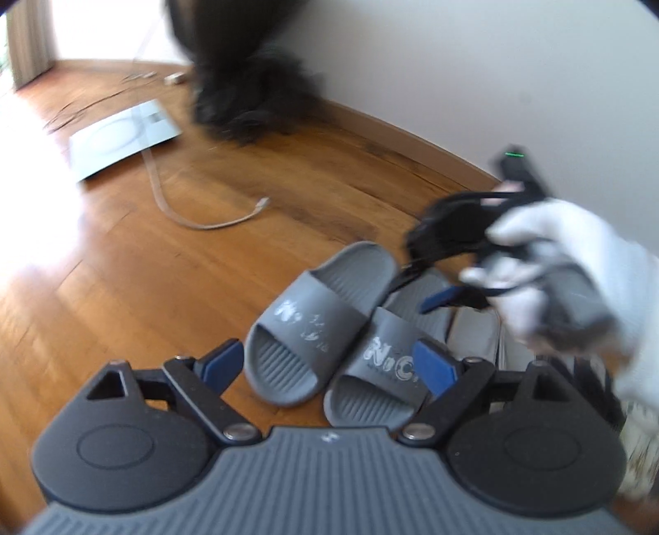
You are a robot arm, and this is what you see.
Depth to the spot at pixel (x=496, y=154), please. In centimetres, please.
Around 52.7 centimetres.
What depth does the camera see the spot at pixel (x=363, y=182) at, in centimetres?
Around 56.6 centimetres.
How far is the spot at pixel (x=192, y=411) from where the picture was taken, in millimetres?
Around 69 millimetres.
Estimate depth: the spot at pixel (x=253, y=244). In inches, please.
Around 18.1 inches.
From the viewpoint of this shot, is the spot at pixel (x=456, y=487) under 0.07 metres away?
Yes.
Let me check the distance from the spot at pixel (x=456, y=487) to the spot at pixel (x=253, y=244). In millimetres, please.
Around 450 millimetres.
